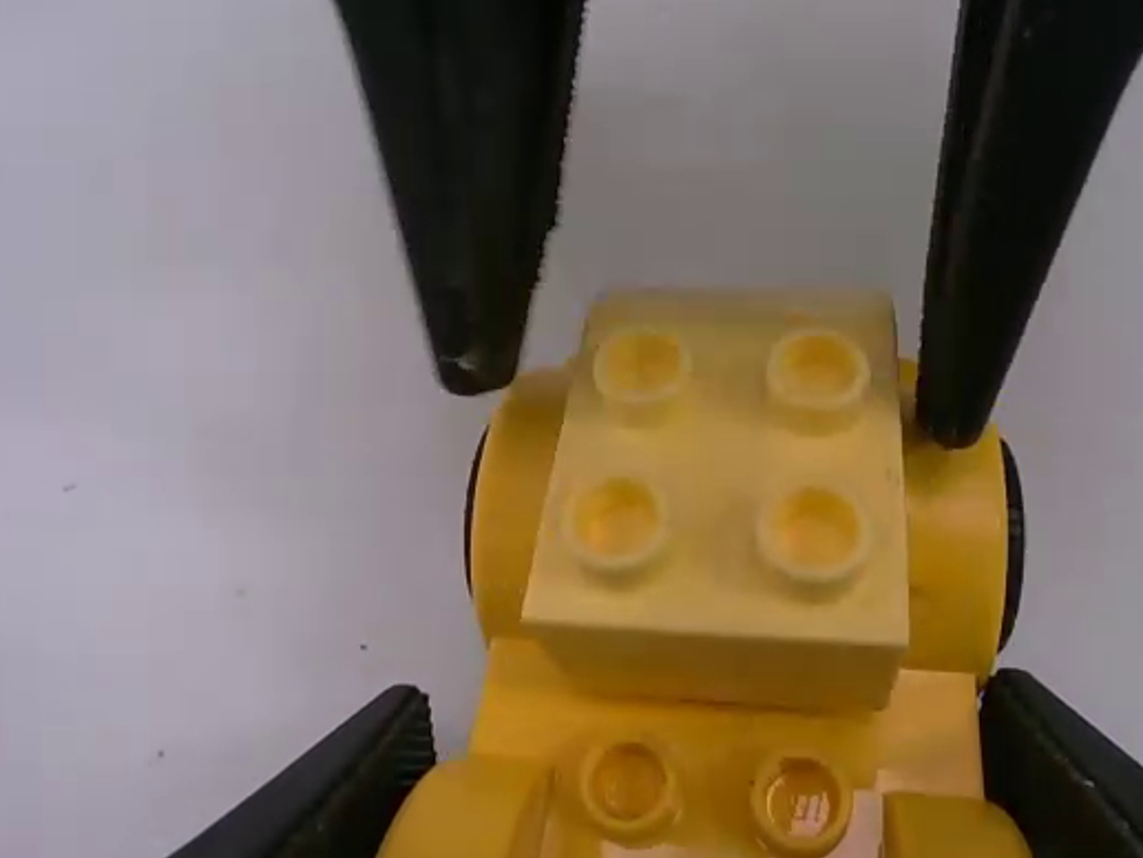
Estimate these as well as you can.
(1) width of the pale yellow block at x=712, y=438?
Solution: About 3.2 cm.
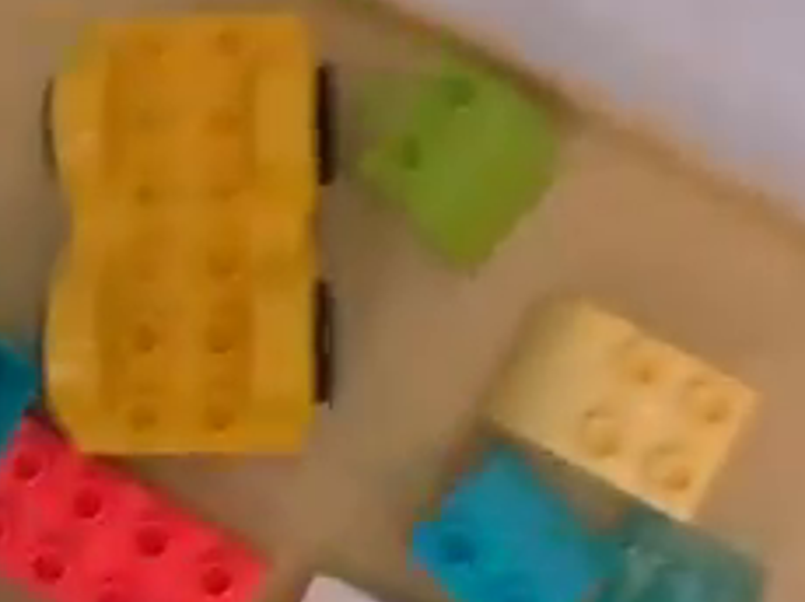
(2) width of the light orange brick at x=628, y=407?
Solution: About 3.3 cm.
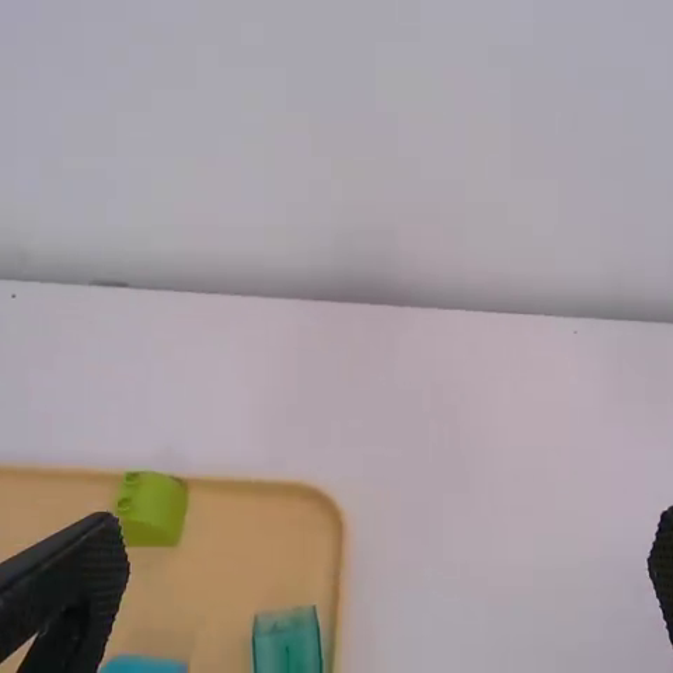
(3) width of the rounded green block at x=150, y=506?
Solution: About 4.2 cm.
